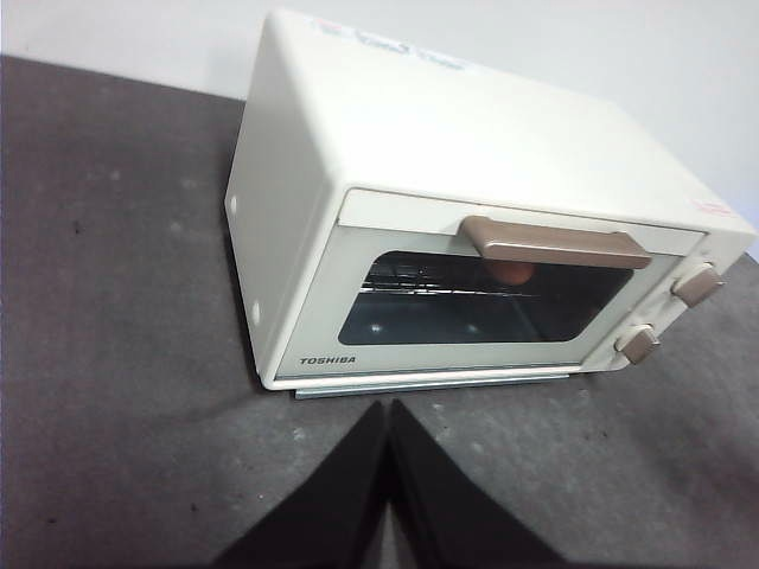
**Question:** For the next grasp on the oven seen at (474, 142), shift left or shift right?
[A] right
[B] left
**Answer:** A

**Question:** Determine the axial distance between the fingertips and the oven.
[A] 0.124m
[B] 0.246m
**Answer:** B

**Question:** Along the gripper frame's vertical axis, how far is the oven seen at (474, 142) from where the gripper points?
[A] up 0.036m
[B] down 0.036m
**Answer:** A

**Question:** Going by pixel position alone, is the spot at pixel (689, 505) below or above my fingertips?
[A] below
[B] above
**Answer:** A

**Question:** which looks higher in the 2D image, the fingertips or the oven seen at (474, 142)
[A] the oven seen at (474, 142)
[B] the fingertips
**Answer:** A

